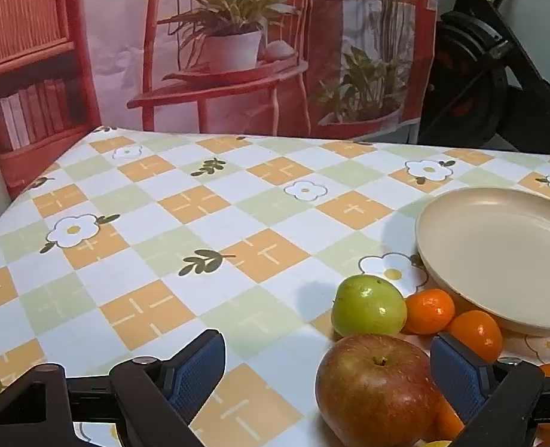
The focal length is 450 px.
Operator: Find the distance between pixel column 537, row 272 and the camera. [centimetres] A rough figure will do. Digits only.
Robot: 33
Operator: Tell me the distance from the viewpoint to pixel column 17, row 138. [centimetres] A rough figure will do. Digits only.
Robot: 71
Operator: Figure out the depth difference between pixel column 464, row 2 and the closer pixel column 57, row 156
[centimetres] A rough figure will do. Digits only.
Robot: 45
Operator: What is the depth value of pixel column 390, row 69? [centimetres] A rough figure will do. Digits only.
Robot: 123
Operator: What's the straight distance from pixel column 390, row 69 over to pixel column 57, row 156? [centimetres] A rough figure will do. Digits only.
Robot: 93
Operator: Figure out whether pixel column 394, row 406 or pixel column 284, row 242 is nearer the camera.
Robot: pixel column 394, row 406
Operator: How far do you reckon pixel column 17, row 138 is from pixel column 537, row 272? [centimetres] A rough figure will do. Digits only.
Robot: 82
